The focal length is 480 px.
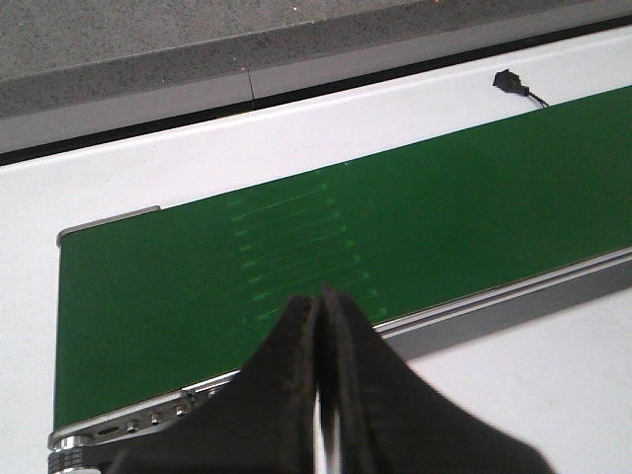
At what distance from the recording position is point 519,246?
341 mm

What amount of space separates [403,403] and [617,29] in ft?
2.368

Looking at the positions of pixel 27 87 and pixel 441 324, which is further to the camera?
pixel 27 87

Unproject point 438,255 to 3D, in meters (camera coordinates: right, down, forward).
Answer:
(0.086, 0.028, 0.340)

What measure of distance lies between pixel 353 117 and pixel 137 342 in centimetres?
34.0

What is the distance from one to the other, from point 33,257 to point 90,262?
0.426ft

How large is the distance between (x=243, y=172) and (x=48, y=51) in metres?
0.224

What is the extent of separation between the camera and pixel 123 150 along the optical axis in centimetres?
53.1

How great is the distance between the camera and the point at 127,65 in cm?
48.2

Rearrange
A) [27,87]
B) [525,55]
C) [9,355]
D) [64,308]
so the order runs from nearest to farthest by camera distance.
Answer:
[64,308], [9,355], [27,87], [525,55]

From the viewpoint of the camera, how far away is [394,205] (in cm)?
37.2

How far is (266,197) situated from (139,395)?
0.548 feet

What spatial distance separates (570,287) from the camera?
39.3cm

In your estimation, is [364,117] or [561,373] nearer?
[561,373]

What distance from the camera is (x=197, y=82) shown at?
0.521m

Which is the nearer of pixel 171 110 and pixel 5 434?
pixel 5 434

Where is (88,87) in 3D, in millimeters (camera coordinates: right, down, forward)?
(-229, -128, 489)

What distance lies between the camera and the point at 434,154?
40.4 centimetres

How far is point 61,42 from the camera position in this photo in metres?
0.494

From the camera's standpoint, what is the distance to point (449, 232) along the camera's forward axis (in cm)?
35.2

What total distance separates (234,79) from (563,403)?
0.429 meters

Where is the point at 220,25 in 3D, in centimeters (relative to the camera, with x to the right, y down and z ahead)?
(-9.9, -19.6, 50.1)

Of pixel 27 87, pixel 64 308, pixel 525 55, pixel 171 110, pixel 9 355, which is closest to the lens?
pixel 64 308
